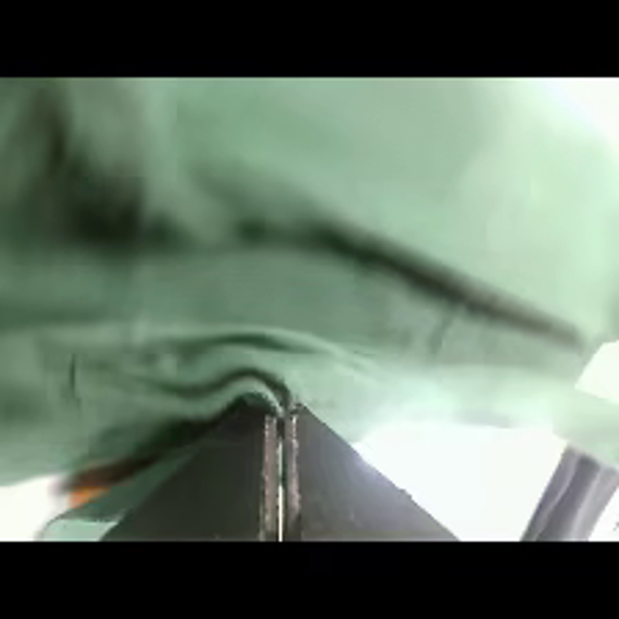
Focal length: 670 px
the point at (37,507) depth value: 10.1 in
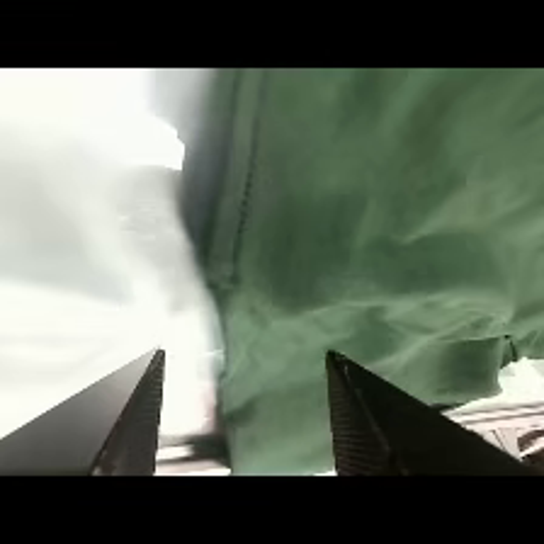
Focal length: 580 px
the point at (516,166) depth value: 7.9 in
